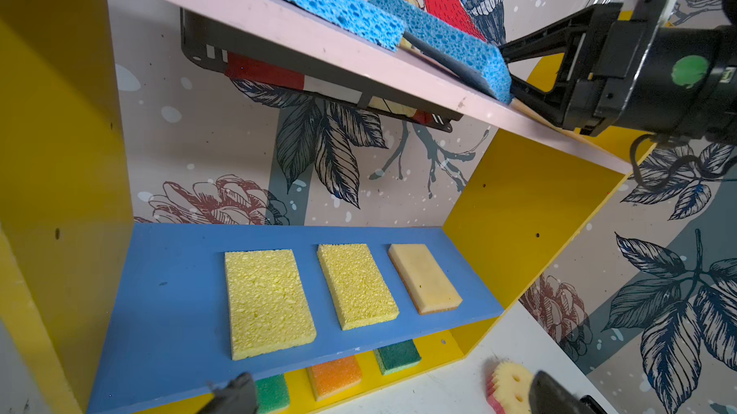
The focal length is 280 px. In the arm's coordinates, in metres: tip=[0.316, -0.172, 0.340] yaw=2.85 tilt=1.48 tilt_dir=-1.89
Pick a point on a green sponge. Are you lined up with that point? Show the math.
Green sponge: pixel (397, 357)
Going straight down, the gripper lands: below the picture
Error right in the picture: about 0.127 m
Error up in the picture: about 0.224 m
Picture right, in the arm's axes = (cos(yaw), sin(yaw)) = (cos(2.85), sin(2.85)) = (-0.958, 0.287)
Picture up, in the arm's axes = (-sin(yaw), cos(yaw)) = (-0.287, -0.958)
Move = error right * picture right + error up * picture up = 0.127 * (-0.958, 0.287) + 0.224 * (-0.287, -0.958) = (-0.186, -0.178) m
Target = tip + move = (0.316, -0.172) + (-0.186, -0.178) = (0.130, -0.350) m
Length of the move = sqrt((-0.186)^2 + (-0.178)^2) = 0.257 m
Lined up (within 0.02 m)? 0.257 >= 0.02, so no
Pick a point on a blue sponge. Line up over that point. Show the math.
Blue sponge: pixel (462, 53)
Going straight down, the gripper lands: below the picture
Error right in the picture: about 0.016 m
Error up in the picture: about 0.166 m
Picture right, in the arm's axes = (cos(yaw), sin(yaw)) = (cos(2.85), sin(2.85)) = (-0.958, 0.287)
Picture up, in the arm's axes = (-sin(yaw), cos(yaw)) = (-0.287, -0.958)
Move = error right * picture right + error up * picture up = 0.016 * (-0.958, 0.287) + 0.166 * (-0.287, -0.958) = (-0.063, -0.154) m
Target = tip + move = (0.316, -0.172) + (-0.063, -0.154) = (0.253, -0.326) m
Length of the move = sqrt((-0.063)^2 + (-0.154)^2) = 0.166 m
Lined up before the move (within 0.02 m)? 0.166 >= 0.02, so no
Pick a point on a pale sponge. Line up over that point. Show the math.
Pale sponge: pixel (271, 317)
Going straight down, the gripper lands: below the picture
Error right in the picture: about -0.065 m
Error up in the picture: about 0.139 m
Picture right, in the arm's axes = (cos(yaw), sin(yaw)) = (cos(2.85), sin(2.85)) = (-0.958, 0.287)
Picture up, in the arm's axes = (-sin(yaw), cos(yaw)) = (-0.287, -0.958)
Move = error right * picture right + error up * picture up = -0.065 * (-0.958, 0.287) + 0.139 * (-0.287, -0.958) = (0.022, -0.152) m
Target = tip + move = (0.316, -0.172) + (0.022, -0.152) = (0.338, -0.324) m
Length of the move = sqrt(0.022^2 + (-0.152)^2) = 0.154 m
Lined up before the move (within 0.02 m)? 0.154 >= 0.02, so no
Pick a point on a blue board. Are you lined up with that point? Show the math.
Blue board: pixel (167, 348)
Going straight down, the gripper lands: below the picture
Error right in the picture: about -0.137 m
Error up in the picture: about 0.100 m
Picture right, in the arm's axes = (cos(yaw), sin(yaw)) = (cos(2.85), sin(2.85)) = (-0.958, 0.287)
Picture up, in the arm's axes = (-sin(yaw), cos(yaw)) = (-0.287, -0.958)
Move = error right * picture right + error up * picture up = -0.137 * (-0.958, 0.287) + 0.100 * (-0.287, -0.958) = (0.103, -0.135) m
Target = tip + move = (0.316, -0.172) + (0.103, -0.135) = (0.419, -0.307) m
Length of the move = sqrt(0.103^2 + (-0.135)^2) = 0.170 m
Lined up (within 0.02 m)? 0.170 >= 0.02, so no
